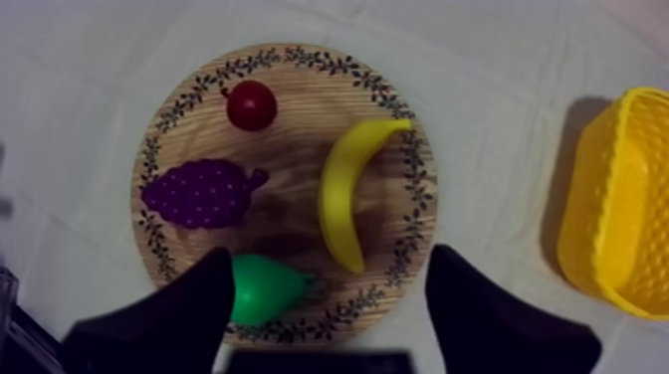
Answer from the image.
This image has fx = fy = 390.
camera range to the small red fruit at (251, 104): 332mm.
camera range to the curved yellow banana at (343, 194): 329mm.
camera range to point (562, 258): 337mm.
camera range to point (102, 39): 376mm.
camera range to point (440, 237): 364mm.
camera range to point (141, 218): 349mm.
